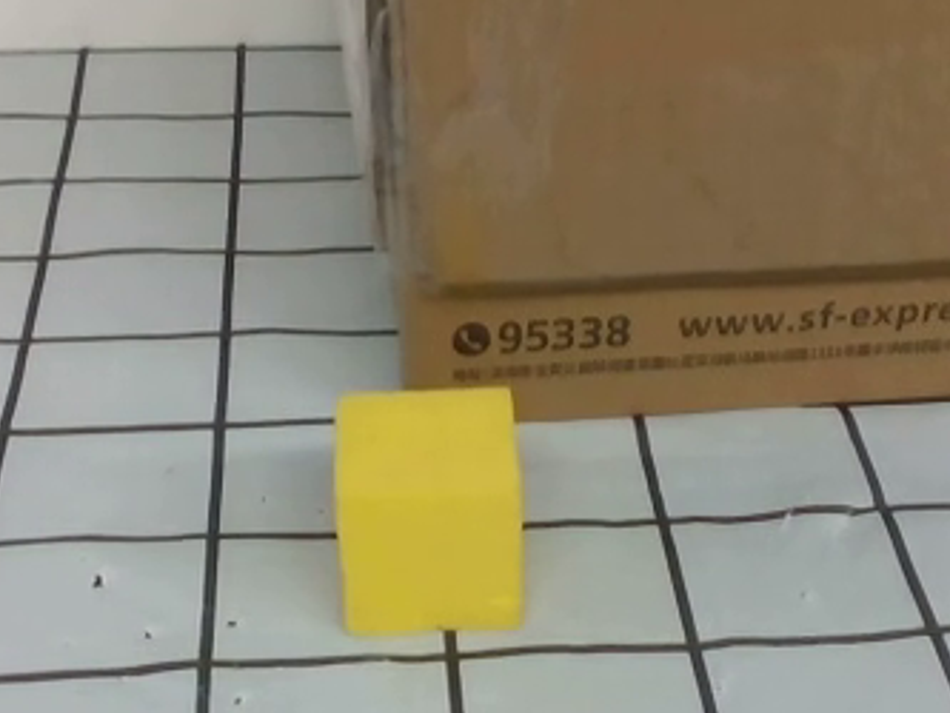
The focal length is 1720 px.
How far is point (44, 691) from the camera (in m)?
0.333
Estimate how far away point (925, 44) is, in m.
0.340
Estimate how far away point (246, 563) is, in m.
0.363
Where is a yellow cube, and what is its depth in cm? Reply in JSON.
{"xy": [432, 509], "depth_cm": 32.8}
